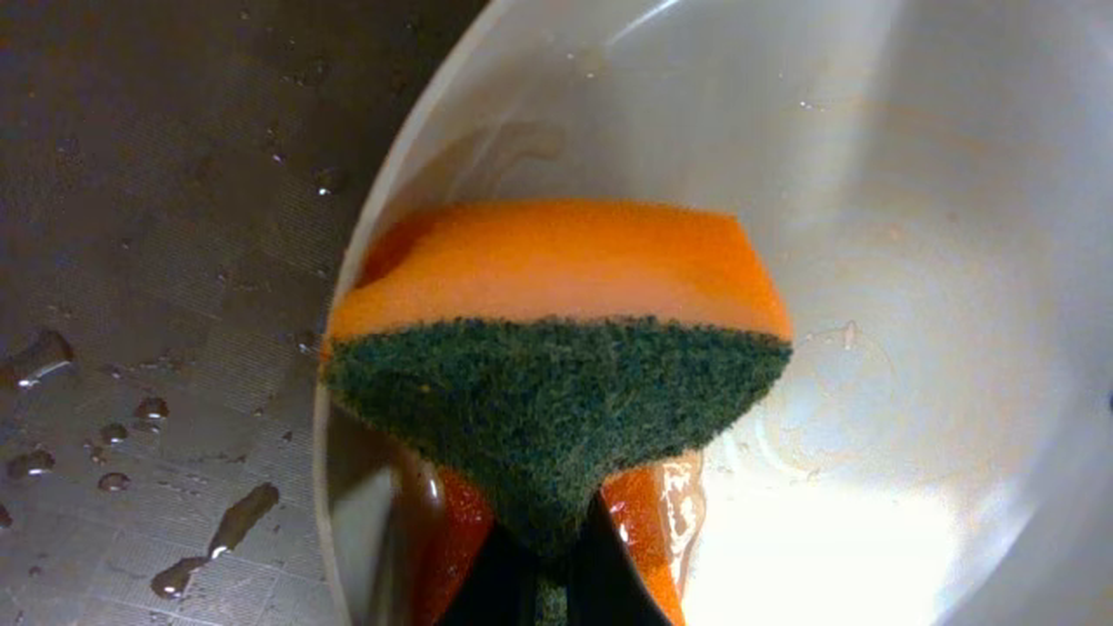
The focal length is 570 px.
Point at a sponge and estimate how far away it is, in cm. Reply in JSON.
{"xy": [562, 331], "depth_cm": 6.7}
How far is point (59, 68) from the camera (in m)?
0.075
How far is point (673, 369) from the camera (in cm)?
7.1
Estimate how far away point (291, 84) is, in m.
0.081
